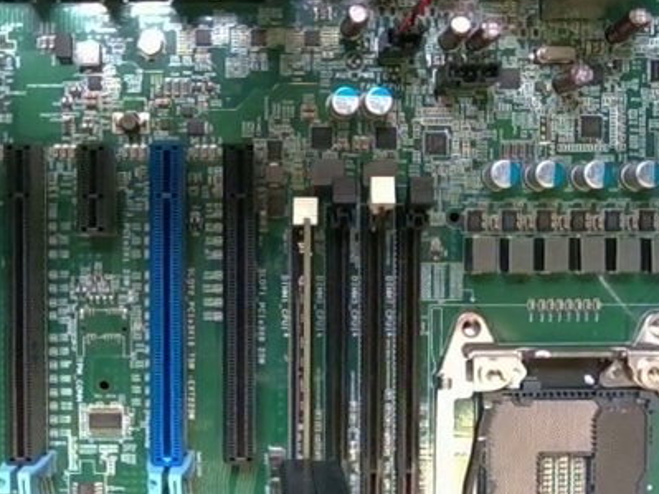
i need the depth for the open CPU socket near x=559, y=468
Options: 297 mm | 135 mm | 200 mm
200 mm
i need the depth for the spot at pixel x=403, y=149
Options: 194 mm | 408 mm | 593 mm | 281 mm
194 mm
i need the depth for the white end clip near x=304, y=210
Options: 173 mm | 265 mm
173 mm
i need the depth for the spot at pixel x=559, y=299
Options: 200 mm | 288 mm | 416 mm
200 mm
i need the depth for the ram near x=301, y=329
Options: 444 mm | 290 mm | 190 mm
190 mm
